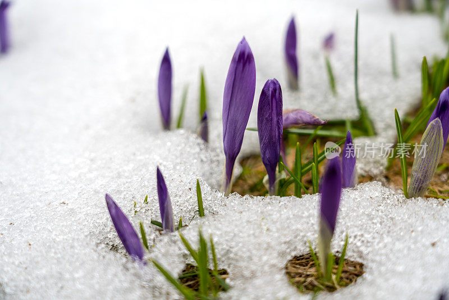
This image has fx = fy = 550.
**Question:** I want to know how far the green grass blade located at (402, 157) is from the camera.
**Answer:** It's about 12.4 inches away.

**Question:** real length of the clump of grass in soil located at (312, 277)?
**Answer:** I'd say 1.5 inches.

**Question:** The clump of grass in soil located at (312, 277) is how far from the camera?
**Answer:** Close to 11.0 inches.

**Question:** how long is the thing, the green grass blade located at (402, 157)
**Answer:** Roughly 2.0 inches.

